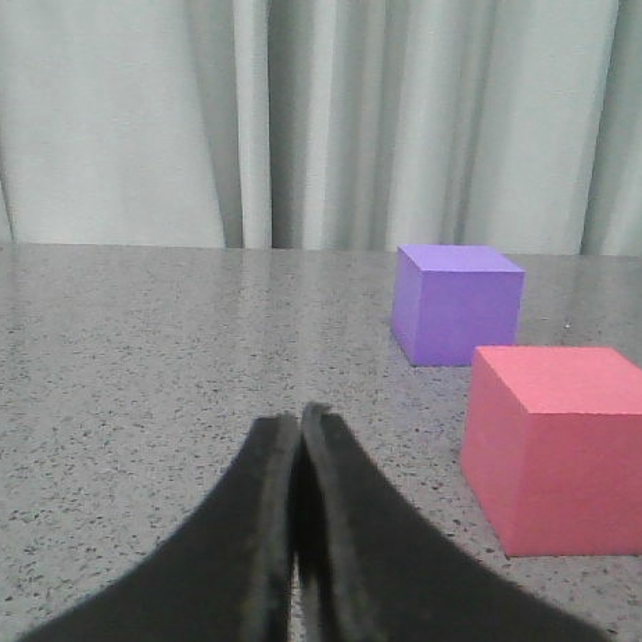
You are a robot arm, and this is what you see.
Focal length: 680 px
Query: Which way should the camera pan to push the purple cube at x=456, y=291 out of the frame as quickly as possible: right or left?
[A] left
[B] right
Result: A
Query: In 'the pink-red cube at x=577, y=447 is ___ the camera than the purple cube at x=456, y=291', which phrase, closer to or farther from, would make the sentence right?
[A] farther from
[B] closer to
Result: B
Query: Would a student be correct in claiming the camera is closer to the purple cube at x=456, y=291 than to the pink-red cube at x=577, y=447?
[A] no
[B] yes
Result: A
